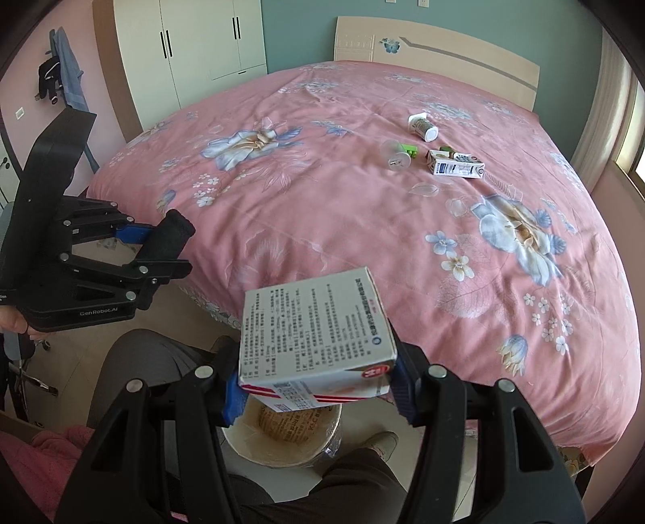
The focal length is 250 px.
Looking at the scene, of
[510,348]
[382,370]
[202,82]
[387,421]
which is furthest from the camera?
[202,82]

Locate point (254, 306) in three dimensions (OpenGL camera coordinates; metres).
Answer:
(-0.026, -0.017, -0.096)

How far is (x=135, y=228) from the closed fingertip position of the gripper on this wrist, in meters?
0.174

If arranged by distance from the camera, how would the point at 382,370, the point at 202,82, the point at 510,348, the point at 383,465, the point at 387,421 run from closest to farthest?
1. the point at 382,370
2. the point at 510,348
3. the point at 383,465
4. the point at 387,421
5. the point at 202,82

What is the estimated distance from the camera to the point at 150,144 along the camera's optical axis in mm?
632

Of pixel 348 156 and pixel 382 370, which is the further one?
pixel 348 156

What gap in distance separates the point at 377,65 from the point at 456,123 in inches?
55.55

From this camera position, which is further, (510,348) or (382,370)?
(510,348)

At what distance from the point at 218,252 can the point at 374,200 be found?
25.1 centimetres

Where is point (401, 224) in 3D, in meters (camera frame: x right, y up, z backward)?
(0.116, 0.056, -0.334)

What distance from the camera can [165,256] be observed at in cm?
16.9

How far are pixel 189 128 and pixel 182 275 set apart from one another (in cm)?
73.6

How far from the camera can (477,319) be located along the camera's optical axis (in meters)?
0.251

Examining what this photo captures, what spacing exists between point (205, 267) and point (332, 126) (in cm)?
45.5

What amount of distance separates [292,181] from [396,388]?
1.245ft

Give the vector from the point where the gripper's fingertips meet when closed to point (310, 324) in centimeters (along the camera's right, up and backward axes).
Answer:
(-0.5, 1.5, 4.4)

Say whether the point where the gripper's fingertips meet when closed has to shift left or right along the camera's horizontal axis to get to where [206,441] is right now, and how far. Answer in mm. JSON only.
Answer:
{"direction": "left", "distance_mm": 29}

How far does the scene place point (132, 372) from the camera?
0.281m

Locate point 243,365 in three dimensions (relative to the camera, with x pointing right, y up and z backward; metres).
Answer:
(-0.027, -0.036, -0.079)

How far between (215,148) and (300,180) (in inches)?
11.29

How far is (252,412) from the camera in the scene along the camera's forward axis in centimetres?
57.0

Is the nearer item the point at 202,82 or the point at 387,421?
the point at 387,421

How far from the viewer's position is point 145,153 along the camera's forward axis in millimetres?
591

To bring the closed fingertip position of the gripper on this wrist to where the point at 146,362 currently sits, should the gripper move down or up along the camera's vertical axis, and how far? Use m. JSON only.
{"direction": "down", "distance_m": 0.129}

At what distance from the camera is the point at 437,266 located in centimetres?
28.9

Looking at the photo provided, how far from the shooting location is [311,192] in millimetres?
380

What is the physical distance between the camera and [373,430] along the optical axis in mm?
605
